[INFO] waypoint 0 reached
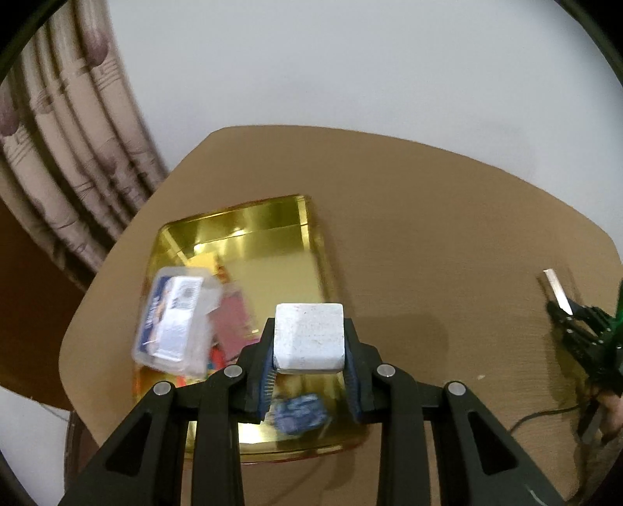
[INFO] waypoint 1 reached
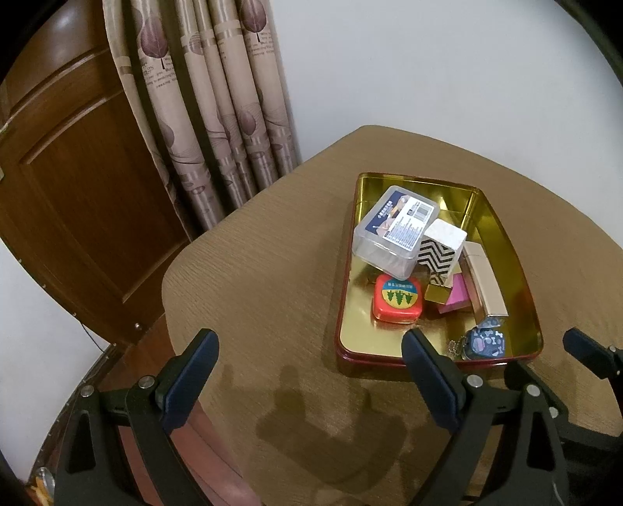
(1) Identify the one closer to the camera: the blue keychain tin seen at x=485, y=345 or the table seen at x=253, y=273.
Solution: The blue keychain tin.
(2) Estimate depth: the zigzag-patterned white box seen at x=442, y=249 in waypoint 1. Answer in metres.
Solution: 0.16 m.
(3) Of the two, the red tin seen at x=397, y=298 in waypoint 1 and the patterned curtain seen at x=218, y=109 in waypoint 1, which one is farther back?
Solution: The patterned curtain.
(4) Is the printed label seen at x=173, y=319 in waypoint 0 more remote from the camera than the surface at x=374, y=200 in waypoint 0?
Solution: No.
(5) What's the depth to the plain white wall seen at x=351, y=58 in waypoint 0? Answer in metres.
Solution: 0.29 m.
